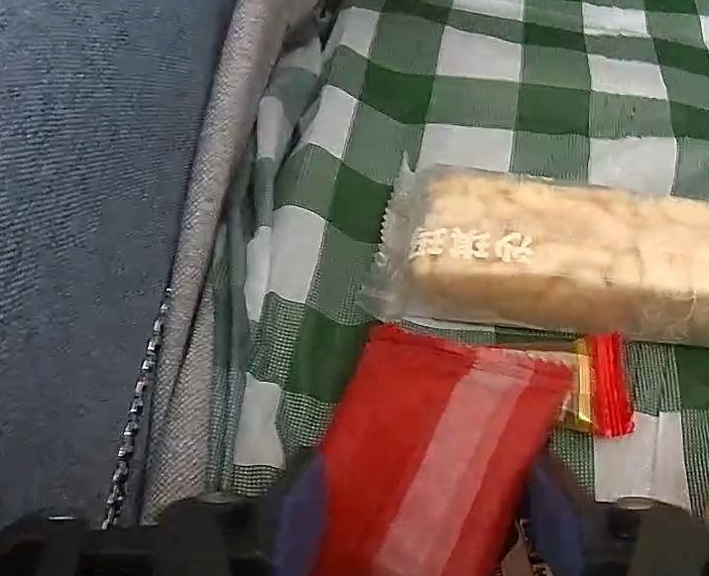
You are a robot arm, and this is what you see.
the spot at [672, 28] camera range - 32 cm
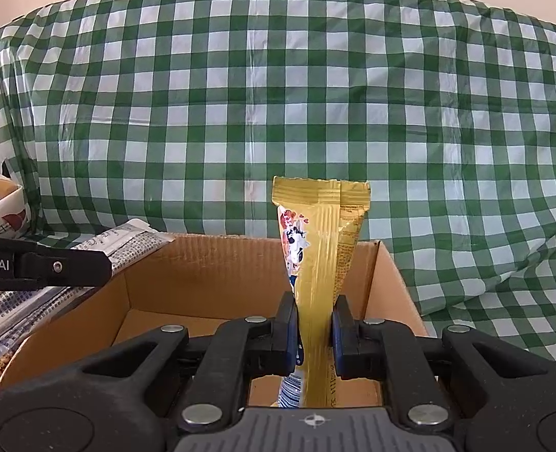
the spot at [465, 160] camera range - 55 cm
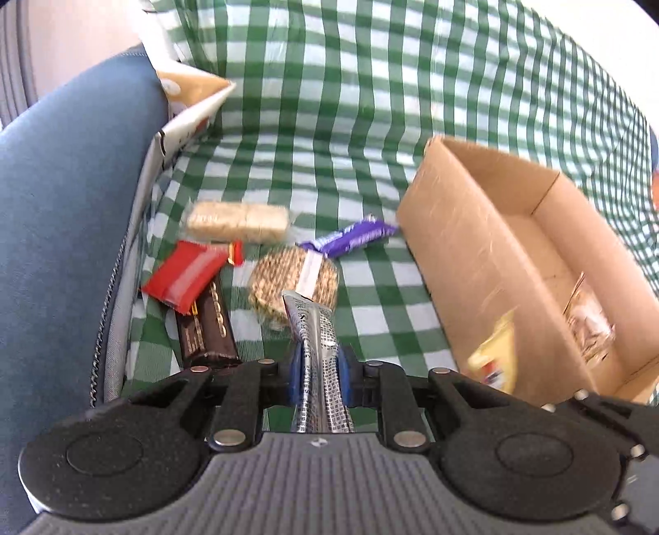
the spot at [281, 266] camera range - 28 cm
